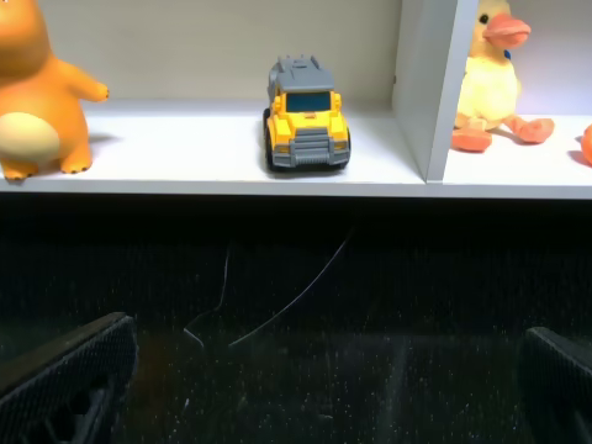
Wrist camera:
Depth estimate for the duck plush located at x=497, y=74, please.
[A] 33.6 cm
[B] 20.9 cm

[A]

I'd like the distance from the camera to the truck located at x=305, y=111.
[A] 13.4 cm
[B] 28.9 cm
[C] 42.4 cm
[D] 19.7 cm

[B]

Range to the surface at x=206, y=327?
[A] 30.0 cm
[B] 16.4 cm
[C] 9.0 cm

[A]

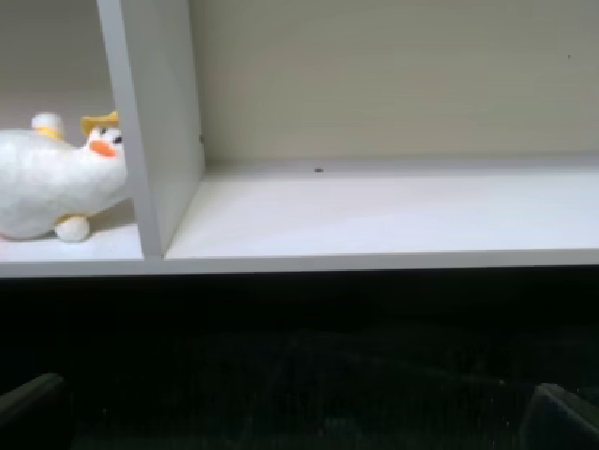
Depth estimate for the white duck located at x=54, y=178, please.
[A] 32.1 cm
[B] 8.5 cm
[C] 16.5 cm
[D] 62.3 cm

[A]

I'd like the distance from the camera to the divider wall located at x=150, y=120.
[A] 73.9 cm
[B] 30.1 cm
[C] 47.2 cm

[B]

Range to the surface at x=250, y=92?
[A] 12.1 cm
[B] 6.2 cm
[C] 23.4 cm
[D] 45.2 cm

[D]

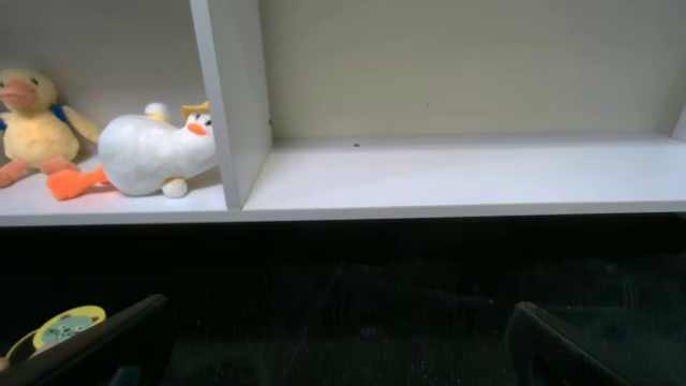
Depth estimate for the small rattle drum located at x=64, y=328, please.
[A] 10.1 cm
[B] 29.2 cm
[C] 17.1 cm
[D] 49.6 cm

[B]

I'd like the distance from the camera to the white shelf located at x=461, y=176.
[A] 99.1 cm
[B] 37.2 cm
[C] 22.8 cm
[D] 60.7 cm

[B]

Range to the white plush duck located at x=161, y=156?
[A] 32.0 cm
[B] 152.5 cm
[C] 14.7 cm
[D] 69.9 cm

[A]

